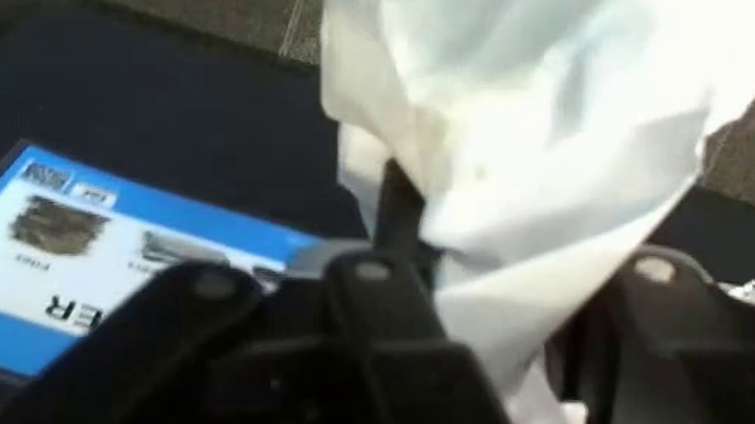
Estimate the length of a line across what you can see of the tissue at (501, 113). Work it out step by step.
Actual size ≈ 5.2 cm
Edge pixels: (322, 13), (671, 209)
Size in pixels = sqrt((671 - 322)^2 + (209 - 13)^2) = 400 px
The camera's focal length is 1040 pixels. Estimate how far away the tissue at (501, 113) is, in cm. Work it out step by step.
Distance from the camera = focal length * actual size / size in pixels = 1040 * 5.2 / 400 = 13.5 cm
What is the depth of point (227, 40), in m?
1.107
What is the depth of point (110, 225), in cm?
57.7
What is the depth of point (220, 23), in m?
1.099
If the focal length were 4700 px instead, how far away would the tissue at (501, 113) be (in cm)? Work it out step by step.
Distance from the camera = focal length * actual size / size in pixels = 4700 * 5.2 / 400 = 61.1 cm
